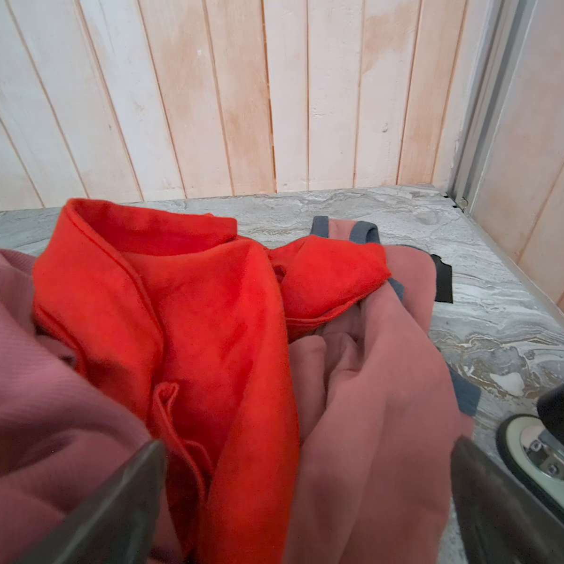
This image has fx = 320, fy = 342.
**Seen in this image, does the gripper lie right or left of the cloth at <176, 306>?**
right

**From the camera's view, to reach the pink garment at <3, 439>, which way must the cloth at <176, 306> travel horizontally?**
left

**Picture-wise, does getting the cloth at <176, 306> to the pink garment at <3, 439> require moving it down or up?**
down

